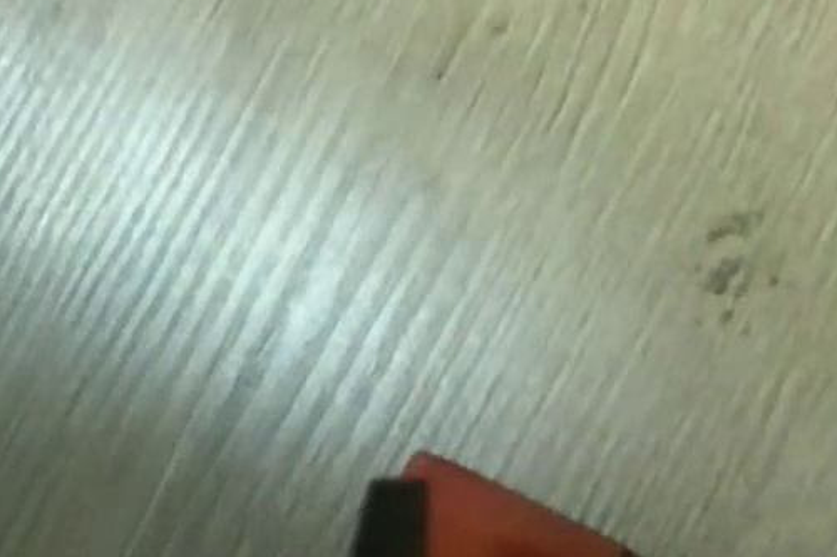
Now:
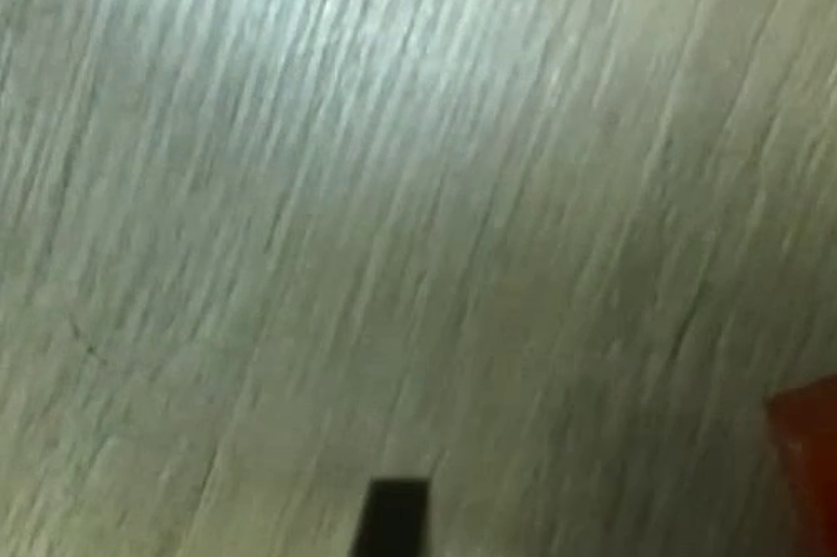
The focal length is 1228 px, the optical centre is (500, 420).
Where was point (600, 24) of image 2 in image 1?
[126, 395]
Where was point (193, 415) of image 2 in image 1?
out of view
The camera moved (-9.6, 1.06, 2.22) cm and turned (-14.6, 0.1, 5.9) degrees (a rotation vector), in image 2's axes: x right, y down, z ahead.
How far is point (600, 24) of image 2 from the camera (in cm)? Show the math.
Match in image 1: (126, 395)
Lens distortion: small
Without the rotation = (126, 395) rotated by (14.6, -0.1, -5.9) degrees = (94, 115)
Parallax in x = 94 − 600 = -506 px
Pixels from centre = 94 − 500 = -406 px
Depth = (focal length × move right − pixels from centre × move ahead) ÷ parallax = (1228 × (-9.6) − (-406) × 2.22) ÷ (-506) = (-11788.8 − (-901.32)) ÷ (-506) = -10887.48 ÷ (-506) = 21.5 cm
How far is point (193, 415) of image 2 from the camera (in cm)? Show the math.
Match in image 1: out of view, so can't triangulate
Depth by eye ≈ 23.2 cm
